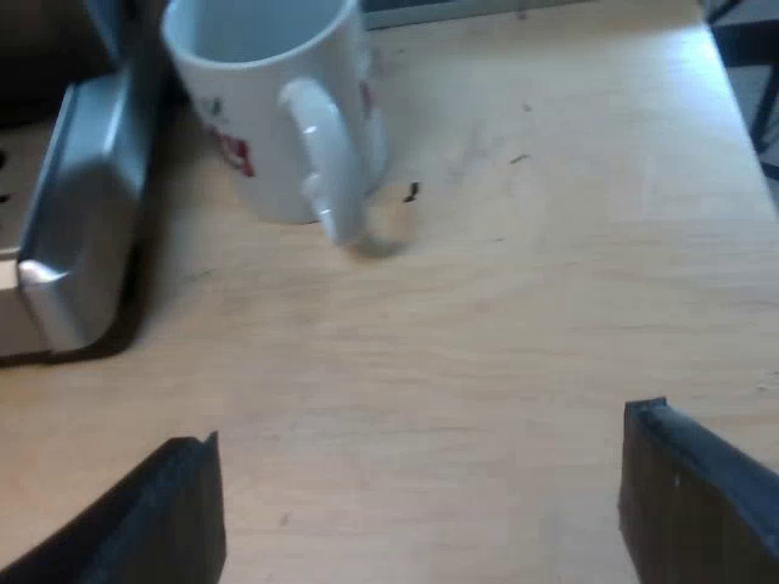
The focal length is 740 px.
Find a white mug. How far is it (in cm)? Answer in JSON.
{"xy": [274, 72], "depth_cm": 28.8}
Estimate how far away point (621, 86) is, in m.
0.386
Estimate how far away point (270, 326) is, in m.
0.331
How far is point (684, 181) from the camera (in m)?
0.345
